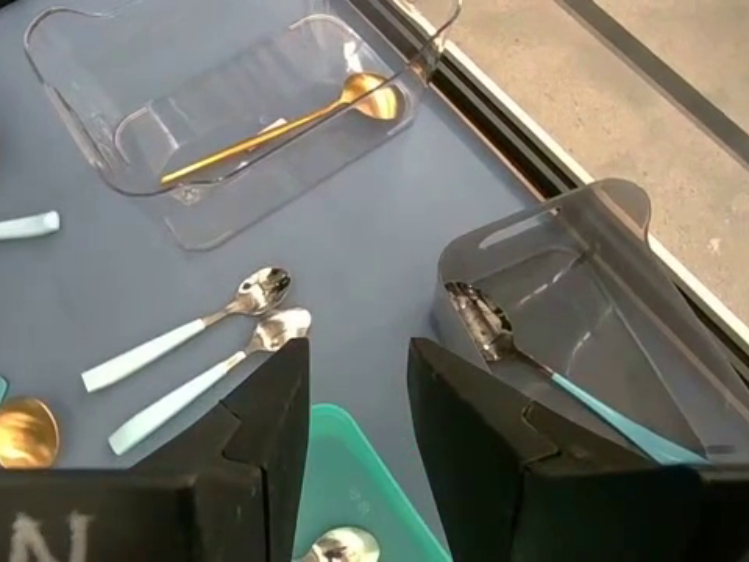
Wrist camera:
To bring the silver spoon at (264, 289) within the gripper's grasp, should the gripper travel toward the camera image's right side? no
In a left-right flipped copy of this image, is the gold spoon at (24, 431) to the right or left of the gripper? right
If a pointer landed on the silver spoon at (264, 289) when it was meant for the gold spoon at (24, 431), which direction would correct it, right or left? left
